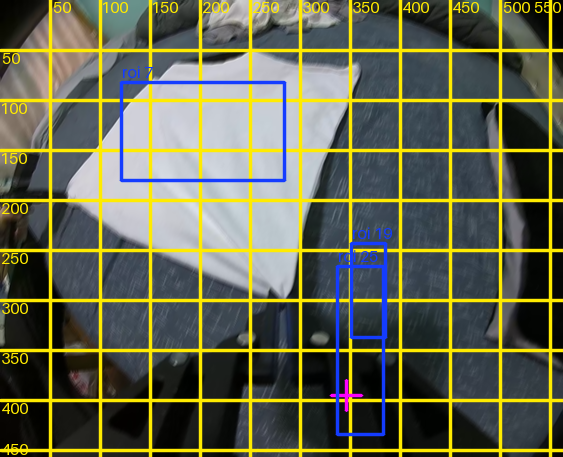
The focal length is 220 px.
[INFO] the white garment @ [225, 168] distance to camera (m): 0.20
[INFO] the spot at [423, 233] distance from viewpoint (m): 0.15
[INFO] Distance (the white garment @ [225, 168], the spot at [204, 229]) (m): 0.06
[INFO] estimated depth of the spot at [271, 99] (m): 0.23
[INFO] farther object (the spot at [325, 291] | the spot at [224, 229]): spot at [224, 229]
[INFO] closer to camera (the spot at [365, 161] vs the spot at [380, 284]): spot at [380, 284]
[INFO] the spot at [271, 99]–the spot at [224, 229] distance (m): 0.18
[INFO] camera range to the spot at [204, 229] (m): 0.18
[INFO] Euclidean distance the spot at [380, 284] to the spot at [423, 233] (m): 0.06
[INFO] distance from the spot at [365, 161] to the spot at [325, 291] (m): 0.13
